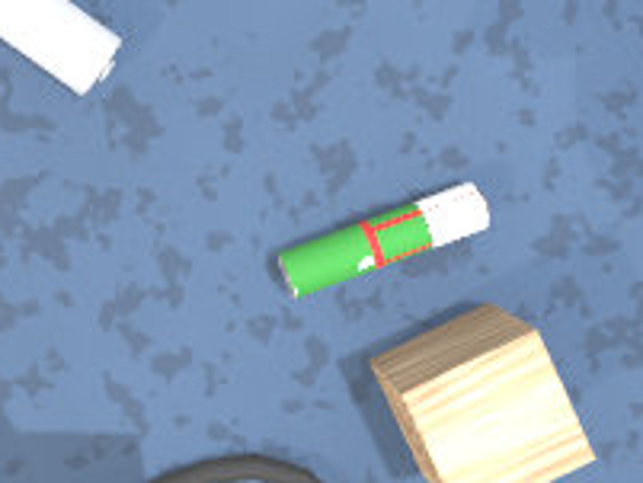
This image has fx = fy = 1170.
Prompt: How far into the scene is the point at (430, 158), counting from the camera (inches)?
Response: 10.3in

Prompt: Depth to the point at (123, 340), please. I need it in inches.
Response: 10.0in

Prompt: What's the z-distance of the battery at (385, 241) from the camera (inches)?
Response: 9.9in

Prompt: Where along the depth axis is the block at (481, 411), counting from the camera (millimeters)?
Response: 241mm

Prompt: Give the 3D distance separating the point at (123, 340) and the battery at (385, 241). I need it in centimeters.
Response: 6.1cm

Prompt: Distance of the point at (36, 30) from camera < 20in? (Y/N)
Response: Y

